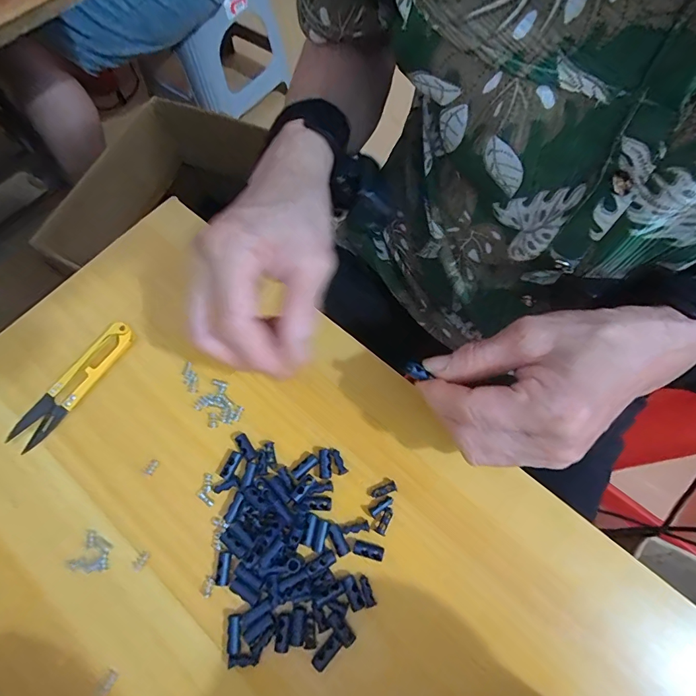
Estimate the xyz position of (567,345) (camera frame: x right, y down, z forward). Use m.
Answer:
(0.104, -0.001, 0.196)

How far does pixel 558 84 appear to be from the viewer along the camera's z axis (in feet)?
0.643

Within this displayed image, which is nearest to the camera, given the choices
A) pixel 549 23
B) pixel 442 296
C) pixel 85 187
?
pixel 549 23

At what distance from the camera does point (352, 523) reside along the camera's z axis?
0.258 metres

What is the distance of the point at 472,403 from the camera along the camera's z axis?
0.660ft

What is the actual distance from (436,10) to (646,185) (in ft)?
0.433

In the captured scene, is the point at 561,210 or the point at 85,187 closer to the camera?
the point at 561,210

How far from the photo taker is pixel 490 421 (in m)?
0.198

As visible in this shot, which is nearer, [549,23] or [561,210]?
[549,23]

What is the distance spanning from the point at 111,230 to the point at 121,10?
0.375 m

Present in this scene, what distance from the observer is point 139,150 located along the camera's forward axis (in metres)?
0.766

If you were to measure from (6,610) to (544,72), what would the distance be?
418 mm

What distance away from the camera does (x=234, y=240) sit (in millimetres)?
201

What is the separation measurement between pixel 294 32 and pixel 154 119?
129.8 cm

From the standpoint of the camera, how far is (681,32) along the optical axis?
0.163 m

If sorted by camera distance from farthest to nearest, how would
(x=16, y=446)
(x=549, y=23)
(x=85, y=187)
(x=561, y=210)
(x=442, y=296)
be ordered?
1. (x=85, y=187)
2. (x=442, y=296)
3. (x=16, y=446)
4. (x=561, y=210)
5. (x=549, y=23)

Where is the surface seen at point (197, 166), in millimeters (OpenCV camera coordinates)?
(-322, -388, 879)

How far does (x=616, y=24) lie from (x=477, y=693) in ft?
1.116

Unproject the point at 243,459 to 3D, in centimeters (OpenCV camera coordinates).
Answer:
(-6.8, 7.3, 27.1)

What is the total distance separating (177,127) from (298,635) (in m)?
0.884

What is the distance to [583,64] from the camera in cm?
18.5

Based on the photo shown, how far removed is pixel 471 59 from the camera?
198 mm

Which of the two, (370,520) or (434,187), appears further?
(434,187)
